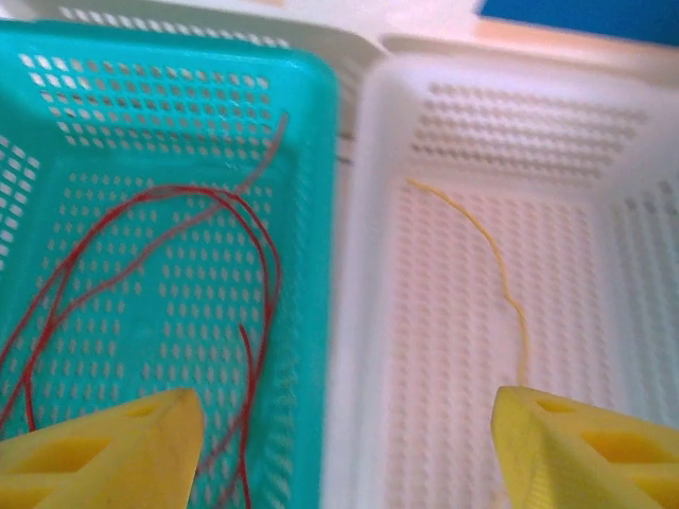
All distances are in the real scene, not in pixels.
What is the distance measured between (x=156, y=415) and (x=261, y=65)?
0.830 feet

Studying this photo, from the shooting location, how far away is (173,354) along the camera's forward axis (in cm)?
29.7

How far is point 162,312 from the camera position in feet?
1.01

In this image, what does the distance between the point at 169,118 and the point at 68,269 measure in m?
0.14

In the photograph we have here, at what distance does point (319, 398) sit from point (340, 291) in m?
0.06

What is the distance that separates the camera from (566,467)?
6.5 centimetres

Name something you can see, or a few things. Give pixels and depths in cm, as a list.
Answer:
- white basket [552, 212]: 36.3 cm
- teal basket [160, 127]: 32.4 cm

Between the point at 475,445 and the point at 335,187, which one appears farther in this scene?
the point at 475,445

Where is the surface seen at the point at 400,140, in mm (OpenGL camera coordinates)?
(48, 91, -334)

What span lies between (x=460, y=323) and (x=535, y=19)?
21.7 centimetres

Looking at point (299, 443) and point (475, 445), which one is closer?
point (299, 443)

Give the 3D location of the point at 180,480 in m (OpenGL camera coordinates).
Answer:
(-0.033, -0.046, -0.084)

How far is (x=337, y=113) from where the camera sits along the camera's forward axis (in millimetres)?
267

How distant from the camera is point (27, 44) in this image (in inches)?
10.63

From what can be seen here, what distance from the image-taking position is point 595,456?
63 millimetres

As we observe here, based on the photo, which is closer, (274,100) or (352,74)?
(274,100)

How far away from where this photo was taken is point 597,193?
1.175 feet

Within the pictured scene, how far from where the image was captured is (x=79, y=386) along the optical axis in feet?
0.93
